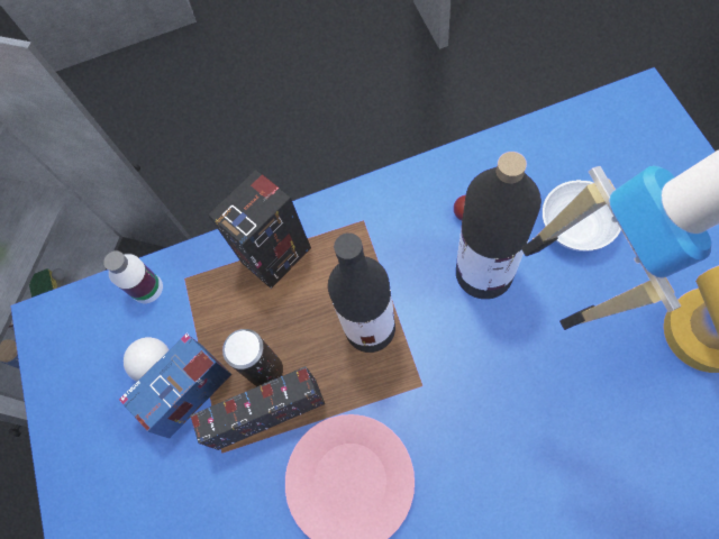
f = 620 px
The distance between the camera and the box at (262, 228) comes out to 81.9 centimetres.
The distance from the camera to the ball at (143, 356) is 86.9 centimetres.
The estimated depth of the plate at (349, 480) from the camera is 84.0 centimetres.
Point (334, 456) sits 85.4 centimetres from the camera.
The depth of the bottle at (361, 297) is 71.6 centimetres.
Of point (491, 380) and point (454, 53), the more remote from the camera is point (454, 53).
